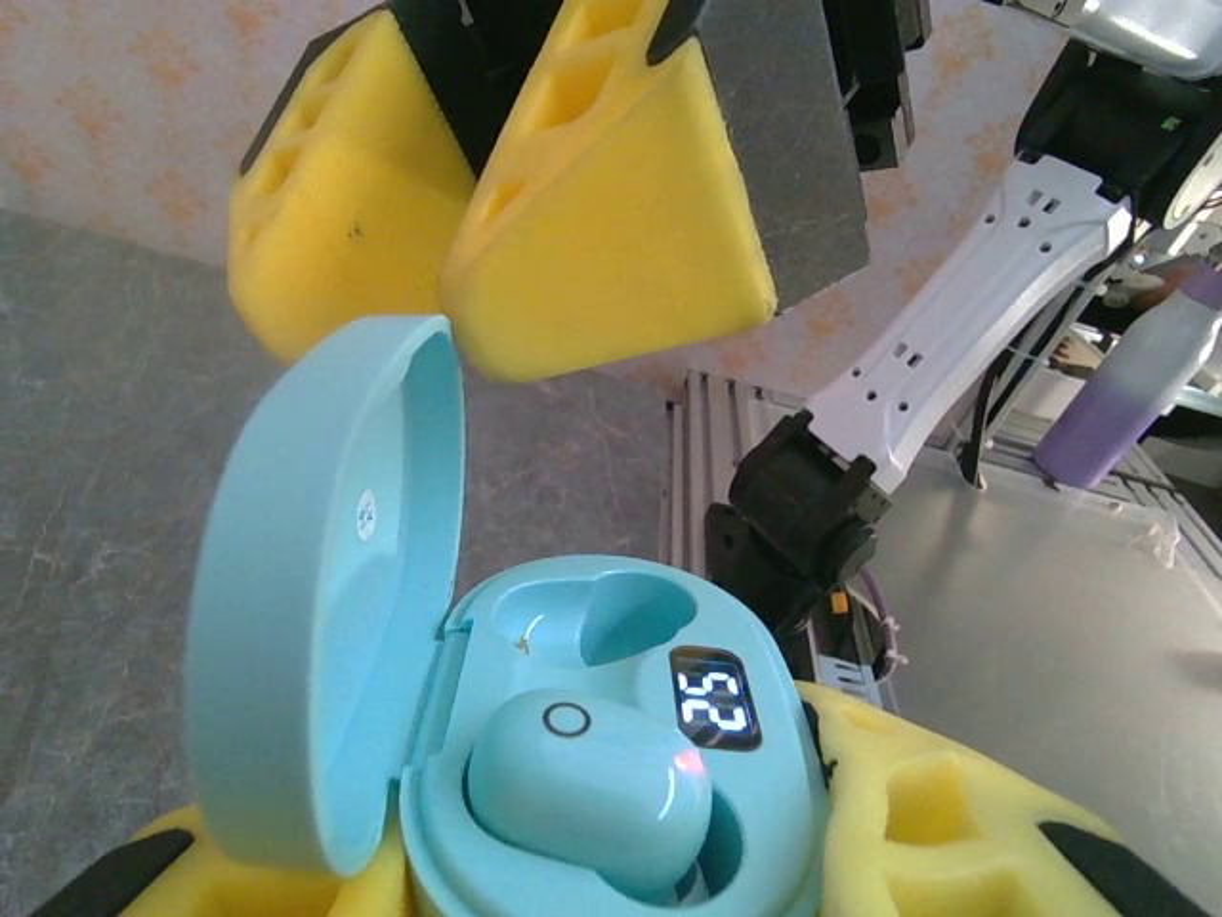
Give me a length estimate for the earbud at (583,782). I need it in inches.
0.8 in.
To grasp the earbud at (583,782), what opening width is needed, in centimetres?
1.3 cm.
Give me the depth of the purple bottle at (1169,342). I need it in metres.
0.695 m.
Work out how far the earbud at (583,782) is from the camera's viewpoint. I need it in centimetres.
5.9 cm.
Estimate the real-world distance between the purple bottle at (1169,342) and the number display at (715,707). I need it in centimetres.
82.1 cm.
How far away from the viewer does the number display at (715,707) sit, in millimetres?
74 mm.
